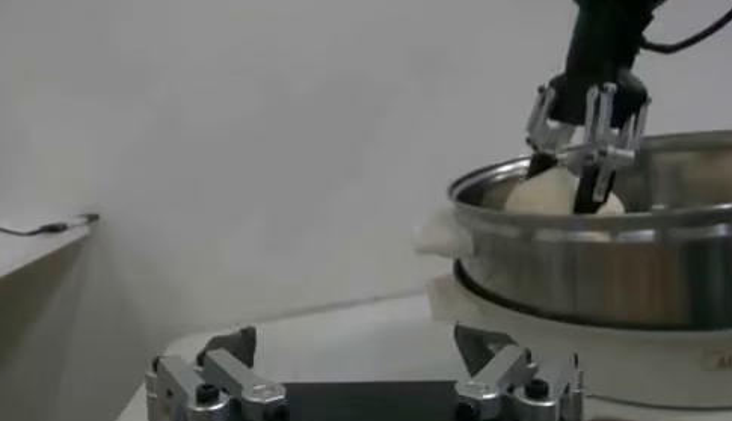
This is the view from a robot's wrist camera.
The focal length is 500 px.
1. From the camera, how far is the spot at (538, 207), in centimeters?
41.1cm
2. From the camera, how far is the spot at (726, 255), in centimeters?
27.9cm
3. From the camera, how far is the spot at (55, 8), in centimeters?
67.2cm
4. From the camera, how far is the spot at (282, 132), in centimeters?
73.1cm
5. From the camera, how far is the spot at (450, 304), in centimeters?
42.3cm
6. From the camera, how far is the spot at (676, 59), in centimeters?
73.9cm
